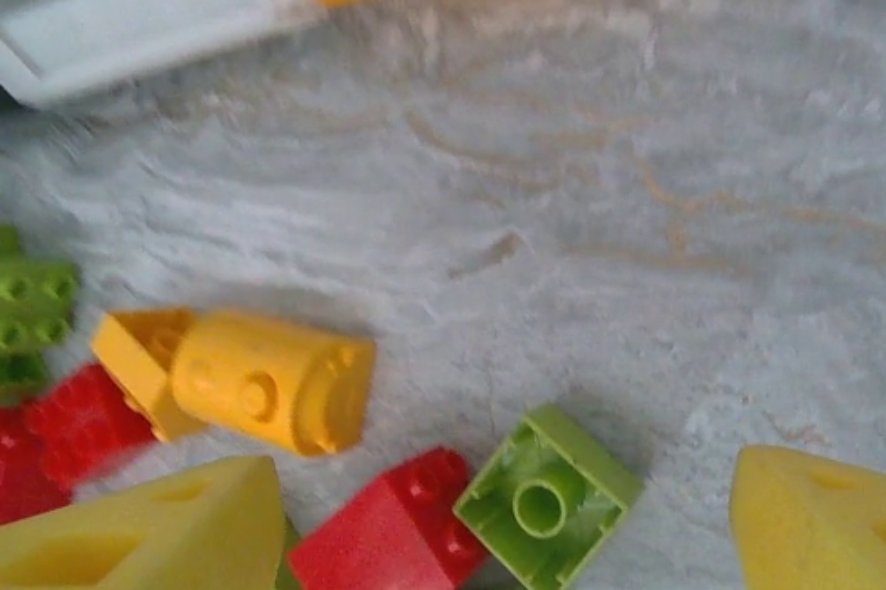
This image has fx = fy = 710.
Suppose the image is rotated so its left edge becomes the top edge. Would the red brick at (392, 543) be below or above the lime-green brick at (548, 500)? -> Above.
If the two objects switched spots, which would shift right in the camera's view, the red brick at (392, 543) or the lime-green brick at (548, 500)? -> The red brick.
